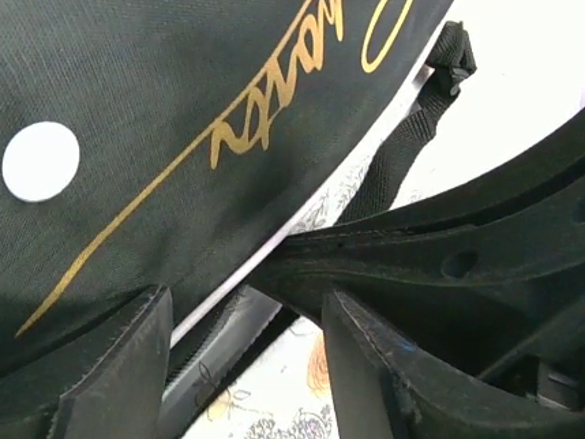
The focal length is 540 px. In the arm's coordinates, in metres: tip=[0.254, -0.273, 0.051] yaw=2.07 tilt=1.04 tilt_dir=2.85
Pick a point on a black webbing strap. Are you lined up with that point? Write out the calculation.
Black webbing strap: at (450, 57)
Where the gripper would land if it went straight down: (194, 286)
Offset right in the picture ≈ 0.184 m
Offset up in the picture ≈ 0.081 m
Picture right, in the arm's axes = (cos(yaw), sin(yaw)) = (cos(2.07), sin(2.07)) = (-0.479, 0.878)
Picture up, in the arm's axes = (-sin(yaw), cos(yaw)) = (-0.878, -0.479)
Move = offset right × picture right + offset up × picture up = 0.184 × (-0.479, 0.878) + 0.081 × (-0.878, -0.479) = (-0.159, 0.123) m
Goal = tip + move = (0.254, -0.273) + (-0.159, 0.123) = (0.095, -0.150) m
Length of the move = √((-0.159)² + 0.123²) = 0.201 m
Lined up (within 0.02 m)? 0.201 ≥ 0.02, so no
